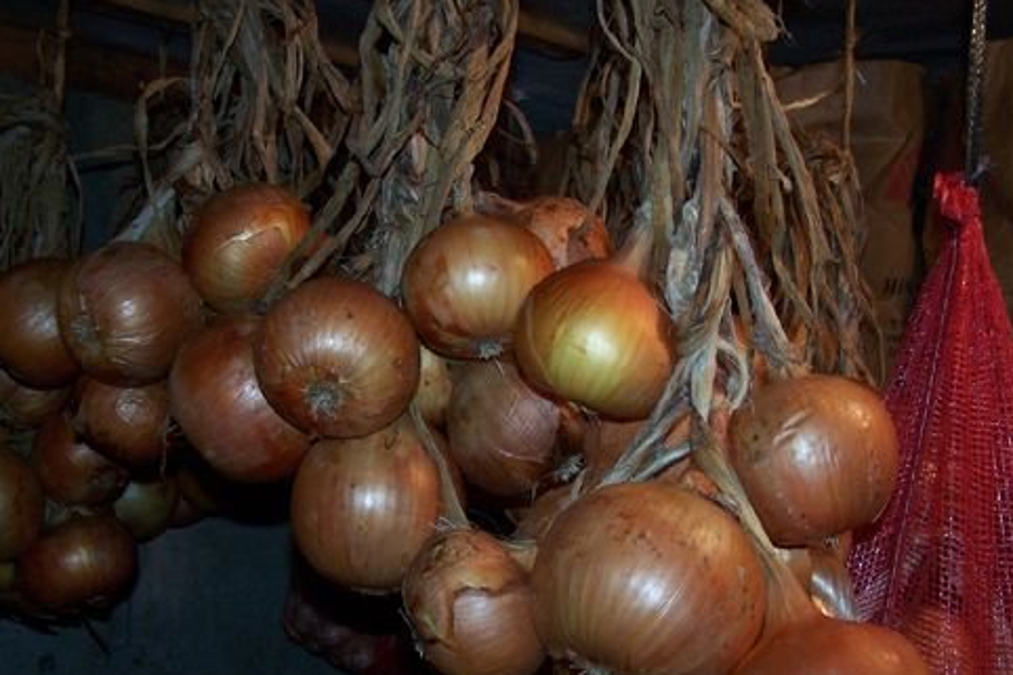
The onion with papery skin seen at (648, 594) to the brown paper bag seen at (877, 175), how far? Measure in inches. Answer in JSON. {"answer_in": 25.2}
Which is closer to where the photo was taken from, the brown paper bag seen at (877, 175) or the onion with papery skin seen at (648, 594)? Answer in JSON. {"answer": "onion with papery skin"}
